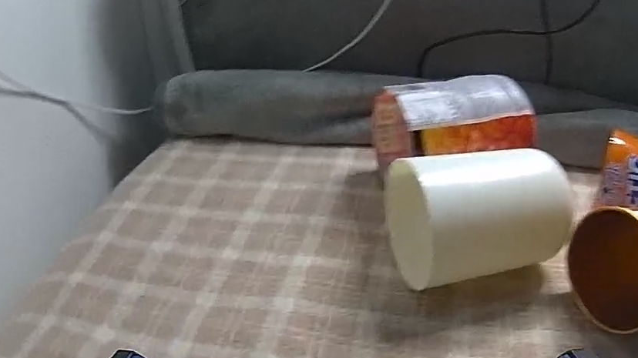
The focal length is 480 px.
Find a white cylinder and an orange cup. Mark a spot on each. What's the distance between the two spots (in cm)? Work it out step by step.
White cylinder: at (467, 216), depth ~ 22.9 cm
Orange cup: at (629, 262), depth ~ 24.3 cm
Offset across the image ~ 10.8 cm
Depth offset = 24.3 - 22.9 = 1.4 cm
Total distance = sqrt(offset across the image**2 + depth offset**2) = sqrt(10.8**2 + 1.4**2) = 10.9 cm
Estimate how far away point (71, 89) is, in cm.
34.1
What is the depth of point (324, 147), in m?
0.390
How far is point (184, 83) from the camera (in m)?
0.384
